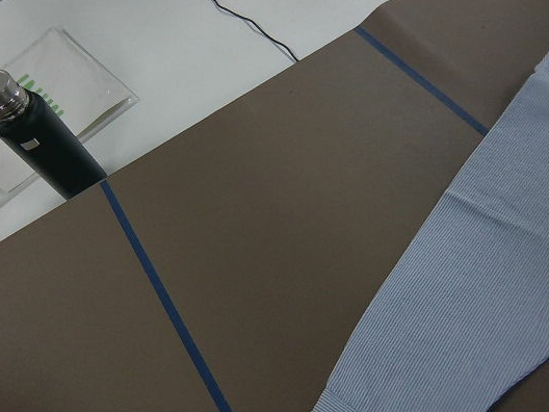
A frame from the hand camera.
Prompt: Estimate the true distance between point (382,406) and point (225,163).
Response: Approximately 0.322 metres.

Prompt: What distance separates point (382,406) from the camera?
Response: The depth is 0.431 metres.

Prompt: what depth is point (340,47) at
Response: 0.659 metres from the camera.

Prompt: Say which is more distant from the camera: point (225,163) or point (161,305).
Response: Point (225,163) is the farther one.

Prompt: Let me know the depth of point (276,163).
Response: I'd estimate 0.581 metres.

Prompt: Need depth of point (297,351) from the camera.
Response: Estimated at 0.468 metres.

